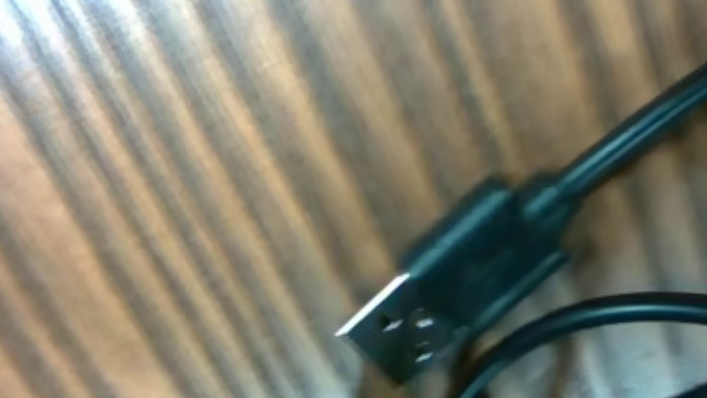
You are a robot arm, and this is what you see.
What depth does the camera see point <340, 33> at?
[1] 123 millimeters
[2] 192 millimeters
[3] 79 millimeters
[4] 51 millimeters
3
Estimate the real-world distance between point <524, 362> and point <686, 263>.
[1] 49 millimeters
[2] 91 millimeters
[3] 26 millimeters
3
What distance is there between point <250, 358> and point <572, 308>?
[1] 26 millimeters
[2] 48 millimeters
2
